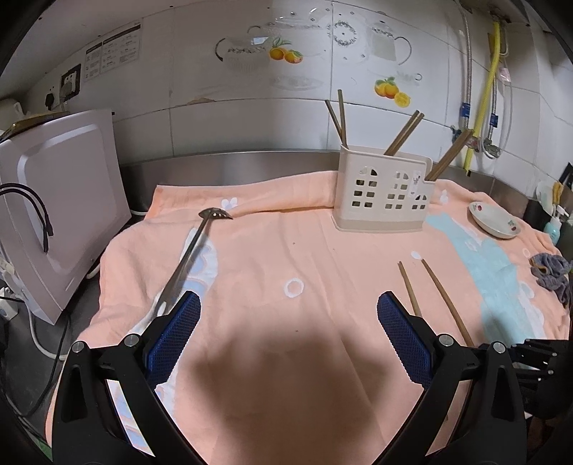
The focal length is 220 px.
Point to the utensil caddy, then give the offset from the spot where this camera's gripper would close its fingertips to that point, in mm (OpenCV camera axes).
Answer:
(383, 193), offset (160, -98, 214)

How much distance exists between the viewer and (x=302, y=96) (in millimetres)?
379

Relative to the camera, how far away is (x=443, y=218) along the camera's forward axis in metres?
0.448

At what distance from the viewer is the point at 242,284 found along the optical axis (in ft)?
0.863

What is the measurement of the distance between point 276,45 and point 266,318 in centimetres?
46.1

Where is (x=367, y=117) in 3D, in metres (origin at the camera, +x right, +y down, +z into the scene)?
(0.170, -0.248, 0.411)

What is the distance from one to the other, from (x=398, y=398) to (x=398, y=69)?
0.576m

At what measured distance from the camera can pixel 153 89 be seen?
12.55 inches

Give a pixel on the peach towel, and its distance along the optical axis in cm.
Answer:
(287, 250), 32.4 cm

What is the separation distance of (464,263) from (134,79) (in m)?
0.746

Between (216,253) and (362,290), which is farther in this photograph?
(216,253)

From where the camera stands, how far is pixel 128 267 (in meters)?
0.233

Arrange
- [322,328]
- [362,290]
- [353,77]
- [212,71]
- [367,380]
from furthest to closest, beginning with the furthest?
1. [353,77]
2. [212,71]
3. [362,290]
4. [322,328]
5. [367,380]

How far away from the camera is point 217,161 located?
1.320 ft

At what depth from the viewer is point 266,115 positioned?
392mm

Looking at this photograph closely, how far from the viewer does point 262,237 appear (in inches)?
13.78

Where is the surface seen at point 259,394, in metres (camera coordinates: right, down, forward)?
(-0.025, 0.139, 0.149)

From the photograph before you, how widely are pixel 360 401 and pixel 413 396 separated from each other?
0.054 metres

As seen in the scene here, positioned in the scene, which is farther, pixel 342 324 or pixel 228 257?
pixel 228 257
